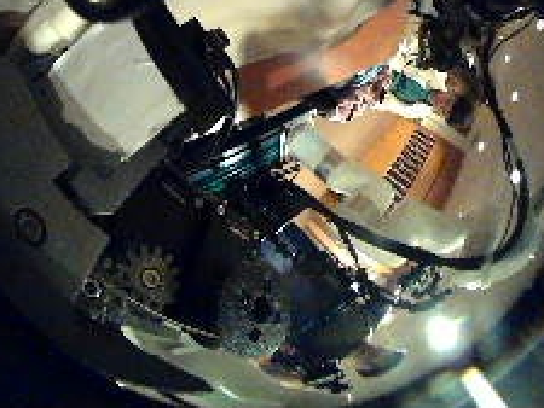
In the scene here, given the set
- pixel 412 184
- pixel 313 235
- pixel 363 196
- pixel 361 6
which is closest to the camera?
pixel 361 6

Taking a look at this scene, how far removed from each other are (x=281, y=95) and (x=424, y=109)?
1149mm

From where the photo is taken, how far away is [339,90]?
0.730 m

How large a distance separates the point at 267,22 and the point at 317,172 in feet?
1.288

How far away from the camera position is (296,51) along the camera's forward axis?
0.222 m

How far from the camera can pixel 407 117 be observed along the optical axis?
99.3cm

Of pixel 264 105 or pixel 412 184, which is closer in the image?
pixel 264 105

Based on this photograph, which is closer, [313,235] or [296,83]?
[296,83]

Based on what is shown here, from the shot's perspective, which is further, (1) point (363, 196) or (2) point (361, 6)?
(1) point (363, 196)

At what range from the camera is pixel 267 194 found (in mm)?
612

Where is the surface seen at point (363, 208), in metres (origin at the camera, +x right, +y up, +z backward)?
(0.194, -0.027, -0.407)

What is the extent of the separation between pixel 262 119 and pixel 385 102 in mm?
1042

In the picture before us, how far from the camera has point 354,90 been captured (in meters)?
0.703

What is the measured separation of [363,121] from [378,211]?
3.358 meters

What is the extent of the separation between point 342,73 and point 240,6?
0.341 metres

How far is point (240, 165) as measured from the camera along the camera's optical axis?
487mm

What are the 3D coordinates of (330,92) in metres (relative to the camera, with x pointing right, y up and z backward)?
(0.307, 0.517, -0.781)

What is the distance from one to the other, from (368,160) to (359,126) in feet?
6.895

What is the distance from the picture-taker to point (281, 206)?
56.9 centimetres

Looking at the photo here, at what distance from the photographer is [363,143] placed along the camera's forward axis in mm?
4032

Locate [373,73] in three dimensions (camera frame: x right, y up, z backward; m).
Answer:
(0.510, 0.539, -0.650)

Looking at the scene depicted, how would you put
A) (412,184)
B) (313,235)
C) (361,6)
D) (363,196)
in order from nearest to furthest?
(361,6) < (363,196) < (412,184) < (313,235)

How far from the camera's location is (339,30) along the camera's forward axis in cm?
20.2
